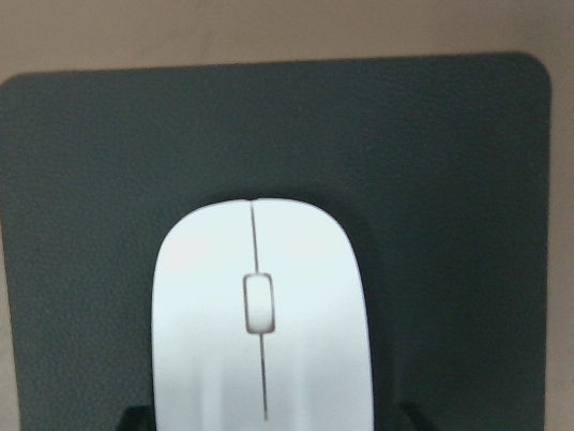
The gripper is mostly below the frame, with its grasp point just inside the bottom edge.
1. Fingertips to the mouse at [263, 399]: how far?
My estimate: 3.1 cm.
